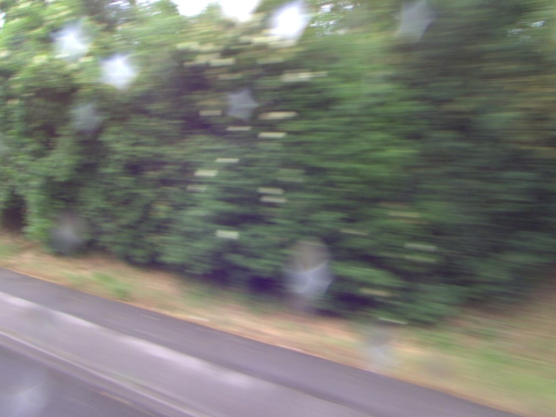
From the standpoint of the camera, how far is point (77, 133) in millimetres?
8779

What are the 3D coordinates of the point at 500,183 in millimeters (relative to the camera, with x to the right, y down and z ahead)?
(2683, -281, 6358)

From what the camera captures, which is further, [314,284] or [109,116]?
[109,116]

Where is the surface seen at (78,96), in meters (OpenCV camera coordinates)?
(-3.56, -1.94, 8.48)

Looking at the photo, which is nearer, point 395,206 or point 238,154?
point 395,206

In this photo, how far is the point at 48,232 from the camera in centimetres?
989

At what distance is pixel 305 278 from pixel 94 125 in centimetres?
487

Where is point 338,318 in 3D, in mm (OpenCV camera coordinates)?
(861, 1532, 7154)

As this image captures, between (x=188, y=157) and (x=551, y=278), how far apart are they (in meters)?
5.52

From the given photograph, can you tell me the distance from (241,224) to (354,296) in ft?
6.39

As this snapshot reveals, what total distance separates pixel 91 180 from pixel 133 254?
5.39 ft

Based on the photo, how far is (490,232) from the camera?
6.60m

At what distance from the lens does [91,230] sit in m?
9.75

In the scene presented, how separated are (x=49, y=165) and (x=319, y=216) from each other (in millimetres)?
5647

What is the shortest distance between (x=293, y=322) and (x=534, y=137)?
12.4 ft

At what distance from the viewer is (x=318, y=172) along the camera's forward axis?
654 cm

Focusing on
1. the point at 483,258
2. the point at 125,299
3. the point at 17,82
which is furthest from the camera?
the point at 17,82

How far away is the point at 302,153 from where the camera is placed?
642cm

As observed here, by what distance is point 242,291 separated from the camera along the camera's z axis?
7853 millimetres

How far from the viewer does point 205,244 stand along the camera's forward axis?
7.57m

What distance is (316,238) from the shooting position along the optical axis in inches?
270

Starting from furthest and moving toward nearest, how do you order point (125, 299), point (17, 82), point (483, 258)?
point (17, 82)
point (125, 299)
point (483, 258)

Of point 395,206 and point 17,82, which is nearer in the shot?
point 395,206
